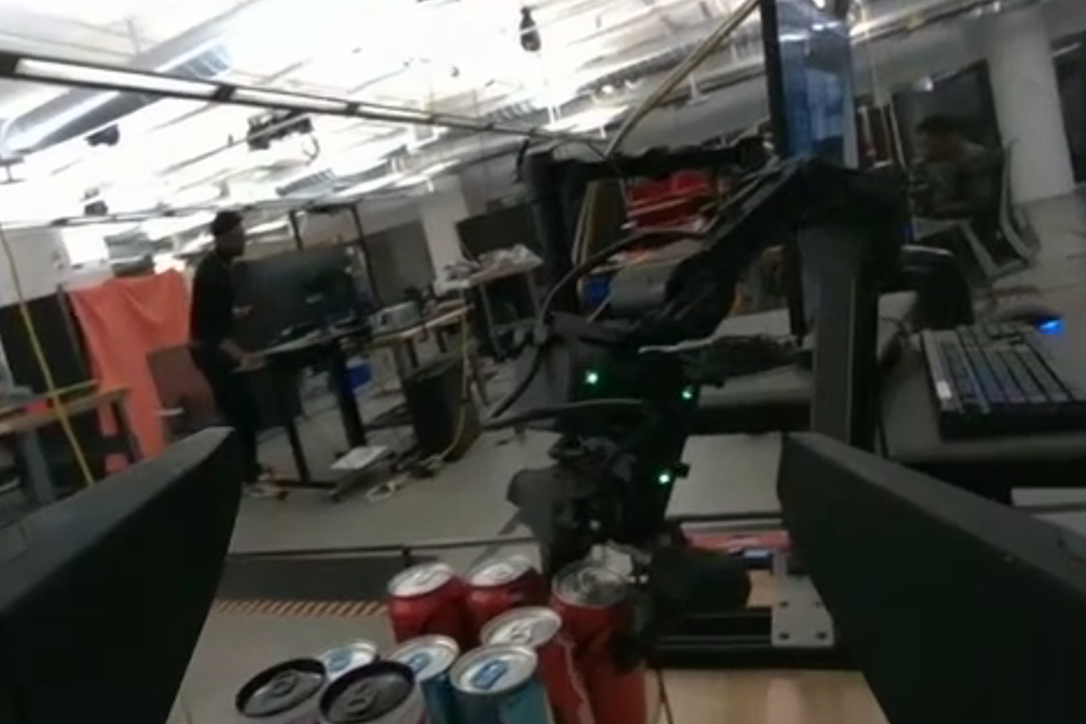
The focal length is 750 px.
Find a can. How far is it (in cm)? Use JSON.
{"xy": [277, 702], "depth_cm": 42.0}
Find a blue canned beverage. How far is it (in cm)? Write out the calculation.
Location: (496, 672)
Endpoints: (459, 706), (543, 687)
Size in pixels = √((543 − 459)² + (706 − 687)²) = 86 px
Physical size ≈ 4.8 cm
Distance from the camera = focal length × physical size / size in pixels = 750 × 4.8 / 86 = 41.9 cm
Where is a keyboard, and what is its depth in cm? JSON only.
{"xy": [1004, 393], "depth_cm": 88.1}
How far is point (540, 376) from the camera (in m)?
0.490
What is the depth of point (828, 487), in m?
0.094
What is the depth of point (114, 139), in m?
5.235
